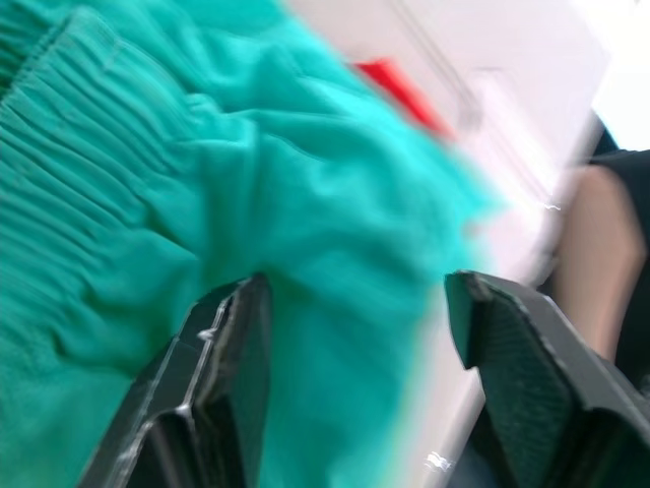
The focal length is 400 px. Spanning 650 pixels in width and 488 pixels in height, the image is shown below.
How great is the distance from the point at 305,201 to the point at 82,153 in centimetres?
5.0

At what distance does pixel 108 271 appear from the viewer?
88 millimetres

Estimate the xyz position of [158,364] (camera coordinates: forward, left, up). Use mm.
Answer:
(65, 27, -20)

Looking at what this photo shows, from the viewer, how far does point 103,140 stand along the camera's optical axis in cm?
8.8

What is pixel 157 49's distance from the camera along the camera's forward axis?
0.100 metres

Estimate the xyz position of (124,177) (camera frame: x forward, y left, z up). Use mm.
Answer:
(91, 46, 15)

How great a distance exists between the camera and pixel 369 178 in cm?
10.3

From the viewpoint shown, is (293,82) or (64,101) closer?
(64,101)

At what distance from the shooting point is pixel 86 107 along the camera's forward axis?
0.281 ft

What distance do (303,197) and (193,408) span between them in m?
0.055

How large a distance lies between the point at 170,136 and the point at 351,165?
0.151ft

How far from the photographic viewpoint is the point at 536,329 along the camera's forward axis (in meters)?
0.068

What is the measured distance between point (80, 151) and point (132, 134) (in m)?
0.012

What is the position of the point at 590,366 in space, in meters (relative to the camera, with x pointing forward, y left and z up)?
(0.063, -0.043, -0.020)

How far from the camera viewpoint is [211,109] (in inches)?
4.12

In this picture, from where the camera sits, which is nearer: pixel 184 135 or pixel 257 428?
pixel 257 428

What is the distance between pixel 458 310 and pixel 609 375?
36 millimetres

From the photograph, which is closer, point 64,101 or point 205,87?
point 64,101

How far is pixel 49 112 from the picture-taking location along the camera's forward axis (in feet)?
0.270

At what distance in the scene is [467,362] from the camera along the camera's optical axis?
0.308 feet
